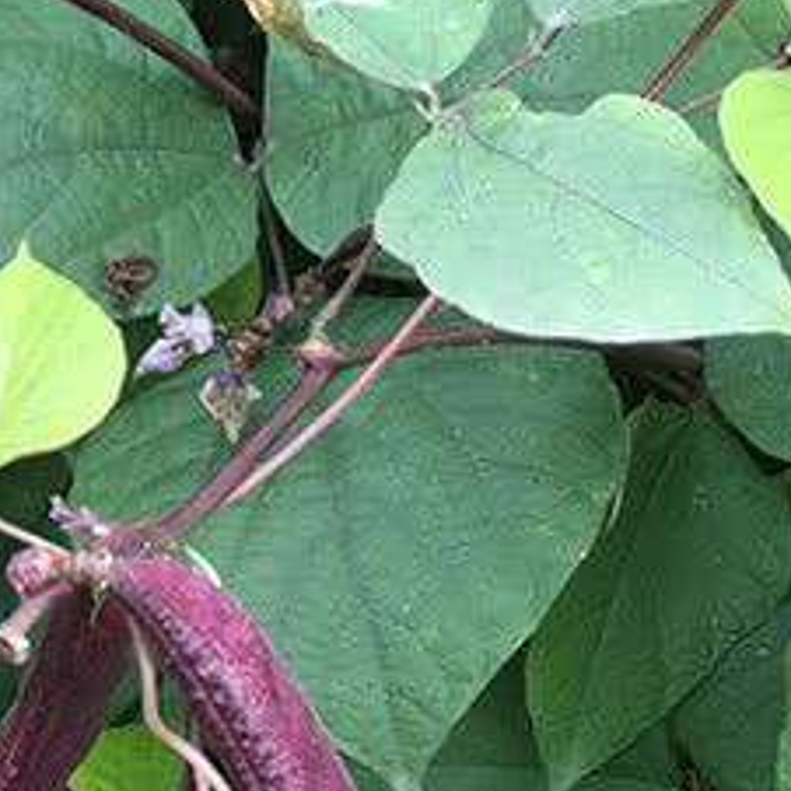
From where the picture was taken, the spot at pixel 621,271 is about 0.56 m away.
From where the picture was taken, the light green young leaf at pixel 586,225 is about 0.57 m away.
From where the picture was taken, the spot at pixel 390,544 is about 0.68 m away.
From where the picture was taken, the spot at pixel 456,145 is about 0.59 m away.
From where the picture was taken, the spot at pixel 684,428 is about 0.71 m away.
